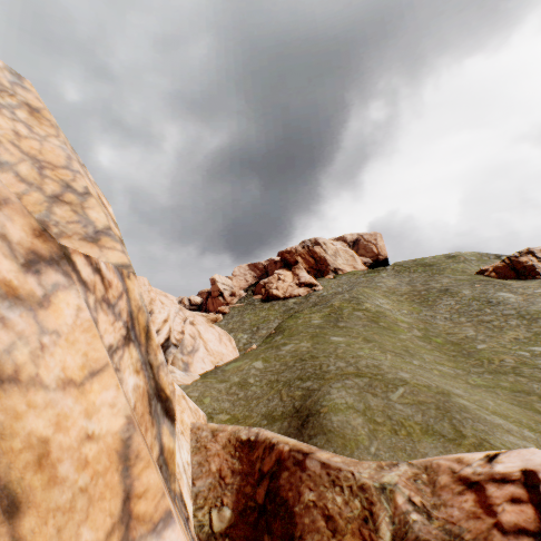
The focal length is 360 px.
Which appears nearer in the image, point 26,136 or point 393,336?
point 26,136

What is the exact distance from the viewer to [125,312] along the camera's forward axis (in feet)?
20.2

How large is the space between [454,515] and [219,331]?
26.7 metres

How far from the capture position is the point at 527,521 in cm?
743

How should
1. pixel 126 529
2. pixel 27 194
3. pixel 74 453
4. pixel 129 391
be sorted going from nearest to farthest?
pixel 74 453 < pixel 126 529 < pixel 129 391 < pixel 27 194

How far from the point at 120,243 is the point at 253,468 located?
9.30m

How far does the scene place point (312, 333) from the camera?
96.8ft

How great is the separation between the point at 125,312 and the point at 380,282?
64.1 meters

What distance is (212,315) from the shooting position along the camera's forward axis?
69352 millimetres

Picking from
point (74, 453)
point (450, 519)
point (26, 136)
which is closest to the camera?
point (74, 453)

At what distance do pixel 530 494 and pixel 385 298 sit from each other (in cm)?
4218

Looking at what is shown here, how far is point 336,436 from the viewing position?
13305 mm

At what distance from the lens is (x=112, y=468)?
4.13m

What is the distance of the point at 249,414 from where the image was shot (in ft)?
58.1

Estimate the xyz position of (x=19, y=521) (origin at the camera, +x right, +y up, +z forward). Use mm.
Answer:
(-2089, -2095, 2807)

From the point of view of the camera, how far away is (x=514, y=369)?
23.6 metres

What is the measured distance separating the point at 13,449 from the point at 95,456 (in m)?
1.11

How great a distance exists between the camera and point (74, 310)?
14.4ft

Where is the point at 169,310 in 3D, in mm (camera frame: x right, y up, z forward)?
(-6883, -2759, 23850)

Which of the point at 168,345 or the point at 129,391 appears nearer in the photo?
the point at 129,391

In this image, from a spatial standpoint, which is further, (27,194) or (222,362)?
(222,362)

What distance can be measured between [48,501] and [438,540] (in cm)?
841

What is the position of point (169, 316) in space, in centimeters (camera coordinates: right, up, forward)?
(-677, -316, 2345)
